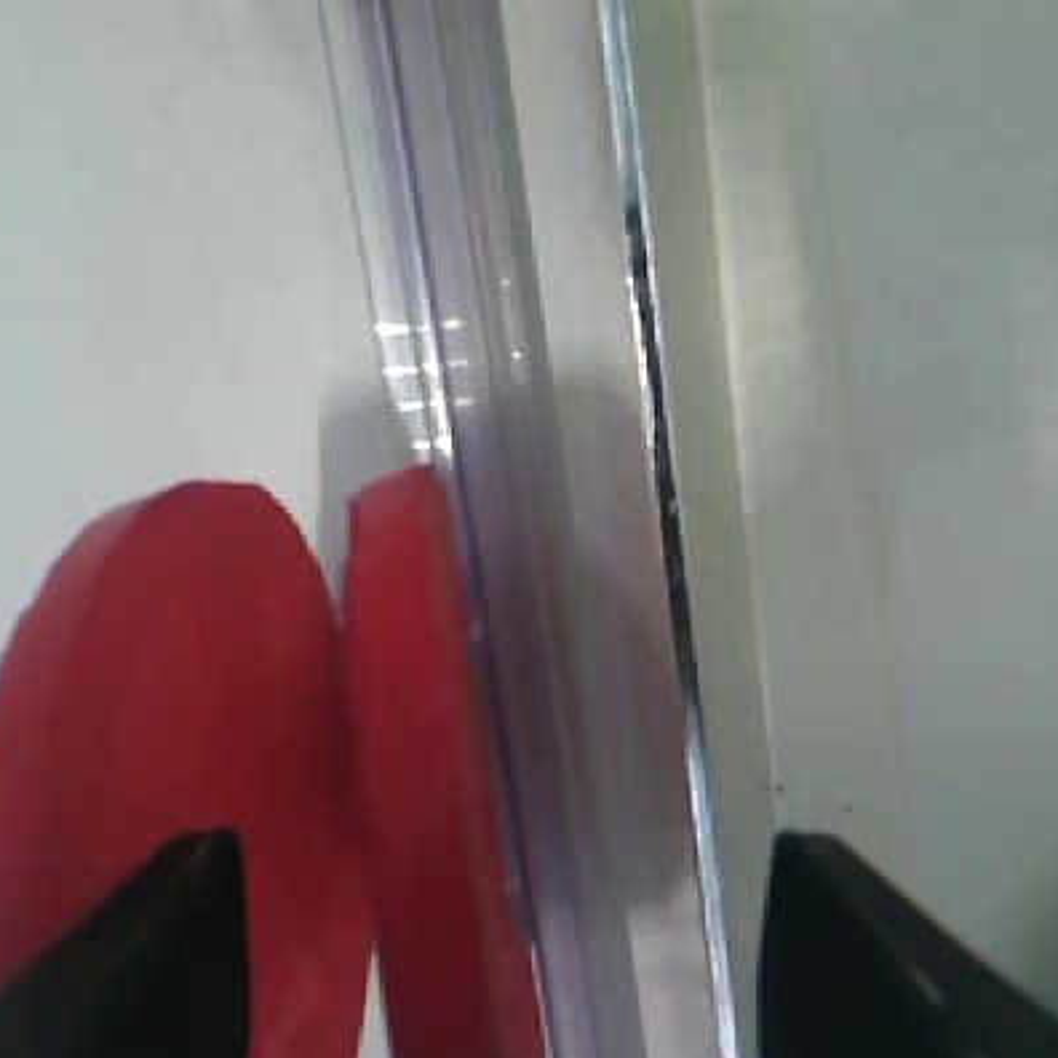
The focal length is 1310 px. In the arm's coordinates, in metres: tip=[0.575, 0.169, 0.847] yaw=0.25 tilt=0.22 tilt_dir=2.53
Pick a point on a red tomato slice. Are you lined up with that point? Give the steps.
Red tomato slice: pixel (172, 687)
Where the gripper would land: (503, 887)
Offset right in the picture: about -0.032 m
Offset up in the picture: about 0.017 m
Picture right, in the arm's axes = (cos(yaw), sin(yaw)) = (cos(0.25), sin(0.25)) = (0.969, 0.247)
Picture up, in the arm's axes = (-sin(yaw), cos(yaw)) = (-0.247, 0.969)
Move = offset right * picture right + offset up * picture up = -0.032 * (0.969, 0.247) + 0.017 * (-0.247, 0.969) = (-0.035, 0.009) m
New position = tip + move = (0.575, 0.169) + (-0.035, 0.009) = (0.540, 0.178) m
Distance to move = sqrt((-0.035)^2 + 0.009^2) = 0.036 m
Lined up (within 0.02 m)? 0.036 >= 0.02, so no
